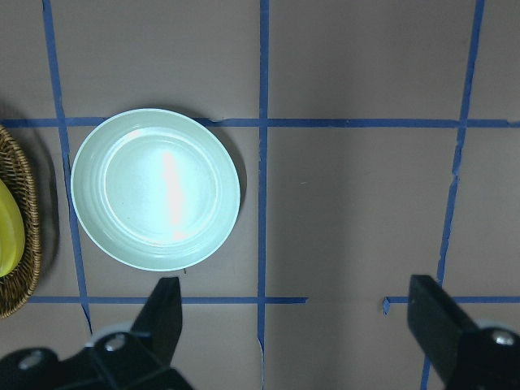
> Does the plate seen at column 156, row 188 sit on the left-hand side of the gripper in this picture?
Yes
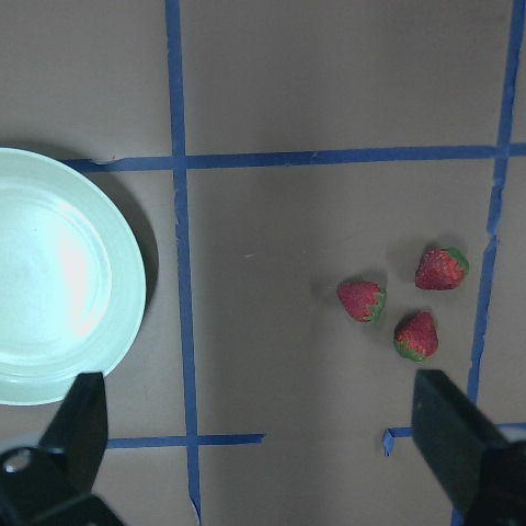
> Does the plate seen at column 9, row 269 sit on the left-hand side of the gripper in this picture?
Yes
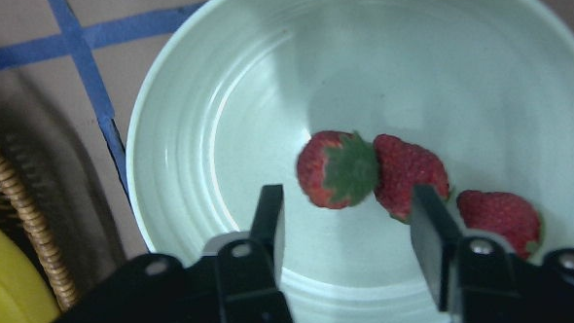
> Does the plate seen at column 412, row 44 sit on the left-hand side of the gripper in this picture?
No
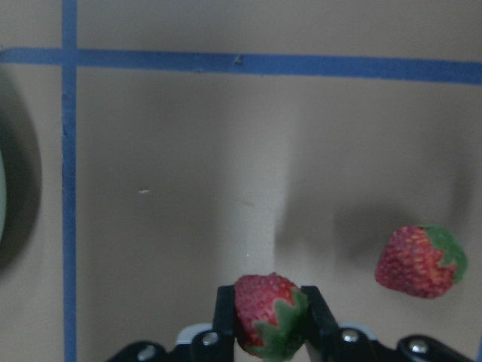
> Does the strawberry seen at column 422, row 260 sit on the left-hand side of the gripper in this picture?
No
